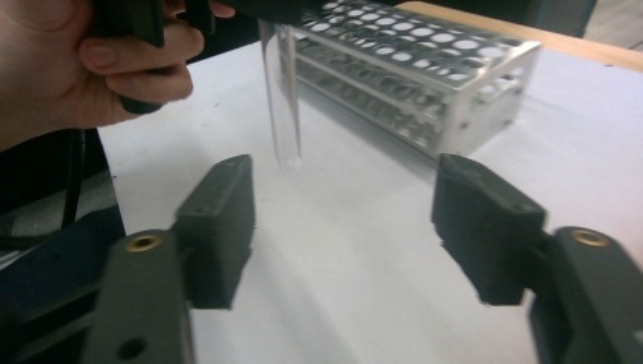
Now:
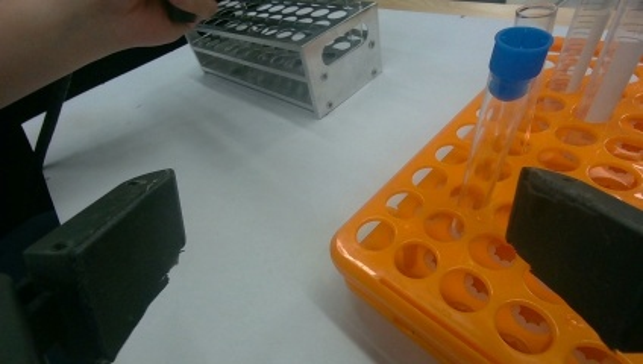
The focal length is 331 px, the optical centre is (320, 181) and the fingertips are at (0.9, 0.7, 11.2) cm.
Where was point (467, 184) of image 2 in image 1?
out of view
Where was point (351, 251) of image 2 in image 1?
out of view
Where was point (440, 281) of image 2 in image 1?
out of view
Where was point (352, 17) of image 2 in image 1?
[512, 59]
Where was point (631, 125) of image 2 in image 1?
out of view
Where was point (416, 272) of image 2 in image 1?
out of view
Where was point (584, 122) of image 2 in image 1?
out of view
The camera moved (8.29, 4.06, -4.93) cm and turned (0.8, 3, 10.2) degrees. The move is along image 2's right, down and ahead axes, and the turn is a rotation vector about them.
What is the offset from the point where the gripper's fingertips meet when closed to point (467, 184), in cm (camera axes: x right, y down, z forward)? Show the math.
Match in image 1: out of view, so can't triangulate
Estimated depth ≈ 15.1 cm
Right of the camera = (x − centre x) × depth ÷ focal length = (467 − 320) × 15.1 ÷ 331 = 6.7 cm
Down from the camera = (y − centre y) × depth ÷ focal length = (184 − 181) × 15.1 ÷ 331 = 0.1 cm
From the fingertips = (right, down, depth) − fingertips = (6.7, 0.1, 15.1) − (0.9, 0.7, 11.2) = (5.8, -0.6, 3.9) cm
Between the fingers? no
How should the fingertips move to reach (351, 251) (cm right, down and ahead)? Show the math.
Match in image 1: out of view, so can't triangulate
Estimated depth ≈ 15.2 cm
Right of the camera = (x − centre x) × depth ÷ focal length = (351 − 320) × 15.2 ÷ 331 = 1.4 cm
Down from the camera = (y − centre y) × depth ÷ focal length = (251 − 181) × 15.2 ÷ 331 = 3.2 cm
From the fingertips = (right, down, depth) − fingertips = (1.4, 3.2, 15.2) − (0.9, 0.7, 11.2) = (0.5, 2.5, 4.0) cm
Between the fingers? no
